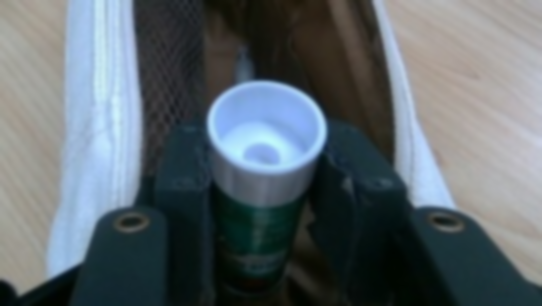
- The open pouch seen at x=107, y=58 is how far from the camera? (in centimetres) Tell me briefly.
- About 11.0 cm.
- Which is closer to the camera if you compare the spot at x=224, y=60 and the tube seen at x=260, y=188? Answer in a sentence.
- The tube seen at x=260, y=188 is in front.
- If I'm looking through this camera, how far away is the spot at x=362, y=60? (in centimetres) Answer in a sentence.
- I'd say 13.5 cm.
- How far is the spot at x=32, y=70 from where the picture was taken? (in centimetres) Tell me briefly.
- Close to 23.0 cm.
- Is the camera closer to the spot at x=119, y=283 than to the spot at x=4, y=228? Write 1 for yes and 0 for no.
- 1
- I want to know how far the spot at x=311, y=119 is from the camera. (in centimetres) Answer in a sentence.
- The camera is 9.1 cm from the spot at x=311, y=119.
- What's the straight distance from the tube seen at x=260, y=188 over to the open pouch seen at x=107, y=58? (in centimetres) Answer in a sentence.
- They're about 5.8 cm apart.
